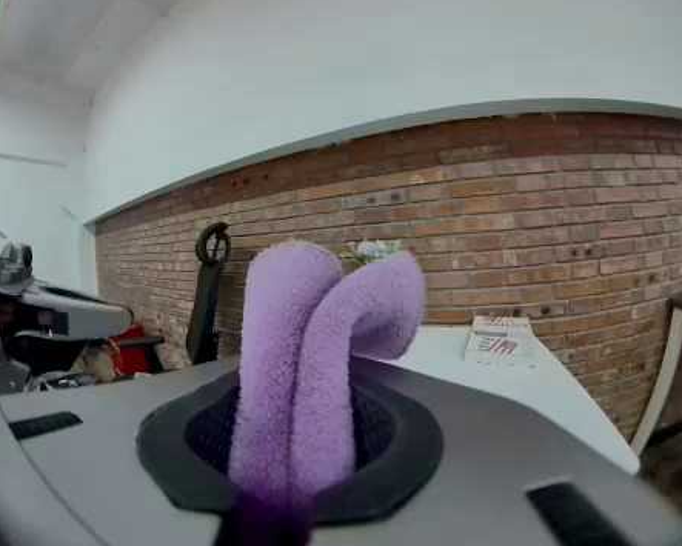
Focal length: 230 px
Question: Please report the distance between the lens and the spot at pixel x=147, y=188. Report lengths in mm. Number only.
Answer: 1023

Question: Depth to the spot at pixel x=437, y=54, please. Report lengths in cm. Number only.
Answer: 53.2

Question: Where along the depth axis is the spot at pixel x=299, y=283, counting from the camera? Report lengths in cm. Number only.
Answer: 8.8

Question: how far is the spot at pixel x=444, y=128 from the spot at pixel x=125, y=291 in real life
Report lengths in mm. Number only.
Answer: 2437

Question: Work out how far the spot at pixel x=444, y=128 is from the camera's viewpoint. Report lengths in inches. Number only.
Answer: 27.5

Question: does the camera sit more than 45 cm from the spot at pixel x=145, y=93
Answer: yes

